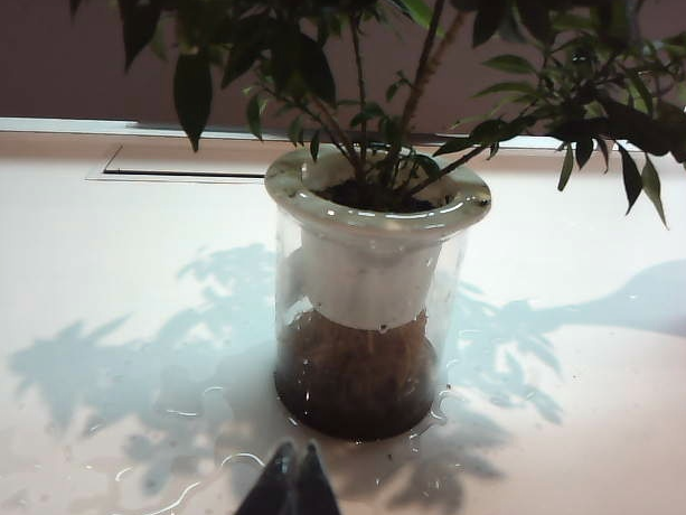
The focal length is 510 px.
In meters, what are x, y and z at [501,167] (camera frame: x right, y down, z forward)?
(0.216, -0.123, 0.691)

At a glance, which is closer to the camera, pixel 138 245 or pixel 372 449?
pixel 372 449

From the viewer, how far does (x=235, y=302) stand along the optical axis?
0.387m

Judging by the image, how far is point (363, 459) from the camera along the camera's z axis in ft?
0.900

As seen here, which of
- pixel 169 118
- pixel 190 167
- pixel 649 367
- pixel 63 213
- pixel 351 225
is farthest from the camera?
pixel 169 118

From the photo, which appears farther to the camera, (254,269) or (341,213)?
(254,269)

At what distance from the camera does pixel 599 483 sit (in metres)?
0.272

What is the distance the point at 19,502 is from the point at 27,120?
59.4 centimetres

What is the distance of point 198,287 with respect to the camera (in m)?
0.401

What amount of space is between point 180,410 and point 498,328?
9.11 inches

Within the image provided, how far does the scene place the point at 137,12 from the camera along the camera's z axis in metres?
0.168

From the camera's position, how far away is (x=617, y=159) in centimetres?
75.8

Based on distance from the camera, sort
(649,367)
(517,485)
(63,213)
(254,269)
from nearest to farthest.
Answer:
(517,485) < (649,367) < (254,269) < (63,213)

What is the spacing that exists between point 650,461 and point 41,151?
672mm

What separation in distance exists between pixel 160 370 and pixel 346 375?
0.128m

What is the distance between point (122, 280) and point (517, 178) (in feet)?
1.613

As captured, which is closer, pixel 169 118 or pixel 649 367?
pixel 649 367

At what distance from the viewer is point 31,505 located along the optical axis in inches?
9.41

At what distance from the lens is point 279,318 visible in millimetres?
293

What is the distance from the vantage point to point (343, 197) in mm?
272

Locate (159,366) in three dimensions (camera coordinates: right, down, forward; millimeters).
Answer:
(-116, 69, 323)

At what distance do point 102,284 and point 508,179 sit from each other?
491 mm

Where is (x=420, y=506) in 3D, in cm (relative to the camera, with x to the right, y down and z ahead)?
(3.8, 12.4, 25.3)
